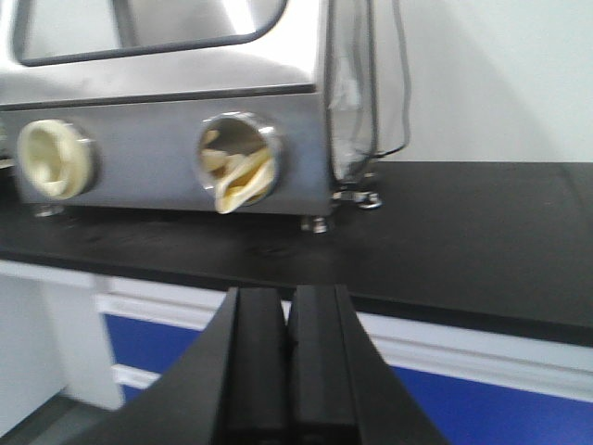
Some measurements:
- please estimate depth for the surface at (293,237)
- approximately 72.5 cm
- Is it the surface at (426,336) or the surface at (220,347) that's farther from the camera?
- the surface at (426,336)
- From where this photo was taken, how far away is the surface at (60,229)?
- approximately 87.6 cm
- How far is the surface at (501,376) from where the picture was taken?
- approximately 50.2 cm
- Estimate how far from the lens the surface at (420,158) is.
- approximately 117.1 cm
- How far does the camera sit from the surface at (27,29)?
- approximately 91.8 cm
- In three-dimensional space, how far apart are the surface at (420,158) and the surface at (426,336)?
- approximately 72.7 cm
- How far would I have to move to get from the surface at (501,376) to the surface at (220,347) in a straight line?
- approximately 50.4 cm
